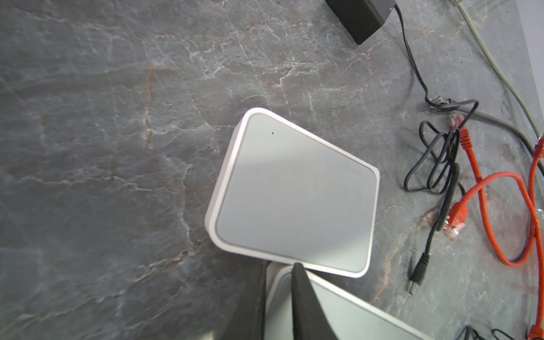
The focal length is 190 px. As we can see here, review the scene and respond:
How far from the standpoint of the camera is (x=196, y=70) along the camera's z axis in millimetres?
112

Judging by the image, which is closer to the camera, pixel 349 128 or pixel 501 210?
pixel 349 128

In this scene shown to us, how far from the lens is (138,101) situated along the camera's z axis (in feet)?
0.321

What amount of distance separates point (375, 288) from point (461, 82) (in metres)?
0.293

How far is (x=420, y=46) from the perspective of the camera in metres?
0.228

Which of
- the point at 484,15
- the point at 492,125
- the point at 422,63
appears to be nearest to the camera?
the point at 422,63

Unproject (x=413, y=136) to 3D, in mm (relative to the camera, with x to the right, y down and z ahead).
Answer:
(144, -30, 199)

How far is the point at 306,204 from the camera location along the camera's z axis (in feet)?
0.352

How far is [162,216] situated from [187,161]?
0.096ft

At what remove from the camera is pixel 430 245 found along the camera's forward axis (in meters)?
0.191

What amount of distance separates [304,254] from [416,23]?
28.8 centimetres

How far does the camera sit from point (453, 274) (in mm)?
201

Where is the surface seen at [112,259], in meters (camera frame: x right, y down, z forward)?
(-0.074, 0.039, 0.087)

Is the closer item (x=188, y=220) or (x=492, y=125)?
(x=188, y=220)

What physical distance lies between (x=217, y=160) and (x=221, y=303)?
0.073m

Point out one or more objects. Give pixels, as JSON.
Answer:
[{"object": "orange cable", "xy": [485, 191]}]

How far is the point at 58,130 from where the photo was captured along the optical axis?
0.275 ft

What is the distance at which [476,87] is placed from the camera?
0.286 meters
